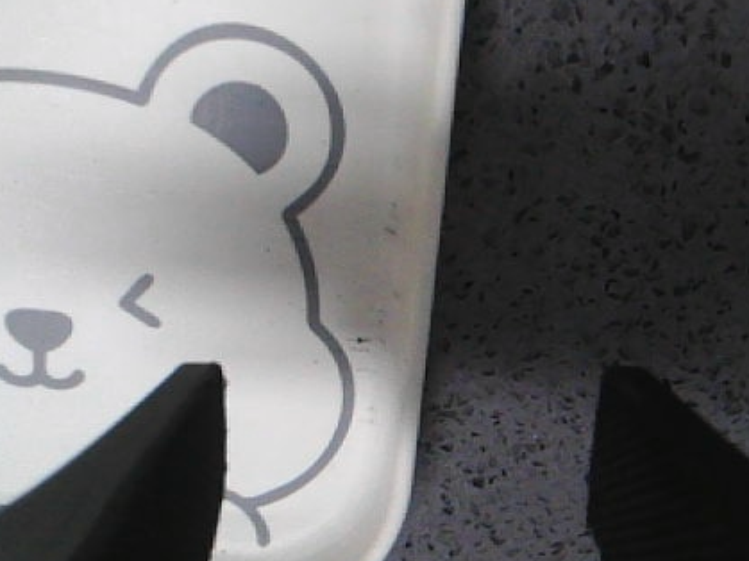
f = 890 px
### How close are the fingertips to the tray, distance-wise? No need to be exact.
8 centimeters.

